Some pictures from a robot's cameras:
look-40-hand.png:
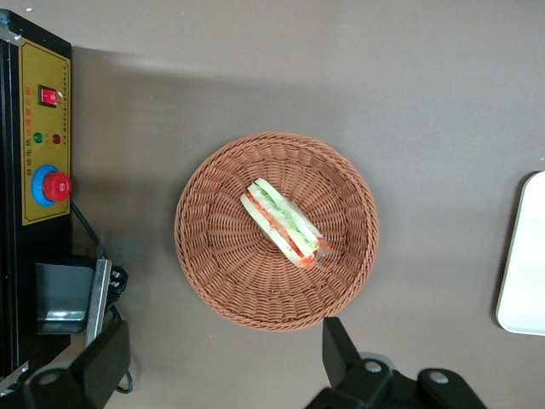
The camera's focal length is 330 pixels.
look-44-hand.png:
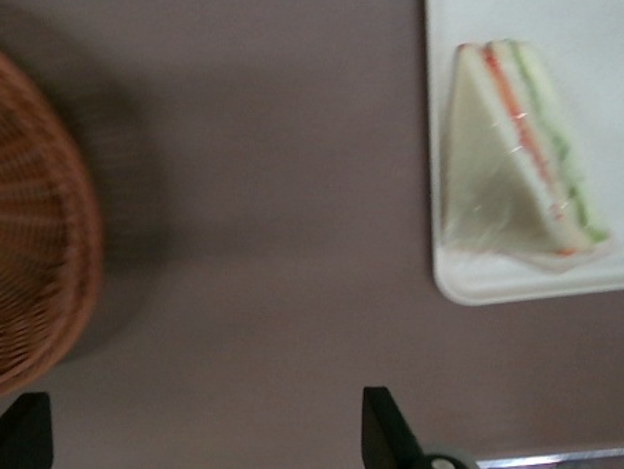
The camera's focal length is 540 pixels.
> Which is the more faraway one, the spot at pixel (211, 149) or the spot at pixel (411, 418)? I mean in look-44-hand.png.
the spot at pixel (411, 418)
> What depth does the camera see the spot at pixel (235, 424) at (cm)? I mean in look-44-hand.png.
47.7 centimeters
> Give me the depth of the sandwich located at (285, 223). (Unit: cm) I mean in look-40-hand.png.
42.4 centimeters
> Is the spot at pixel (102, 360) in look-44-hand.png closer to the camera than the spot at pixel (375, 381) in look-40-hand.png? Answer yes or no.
no
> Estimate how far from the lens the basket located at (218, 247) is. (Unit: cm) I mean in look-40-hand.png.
52.2 centimeters
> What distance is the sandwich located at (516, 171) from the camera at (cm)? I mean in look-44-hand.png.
36.5 centimeters
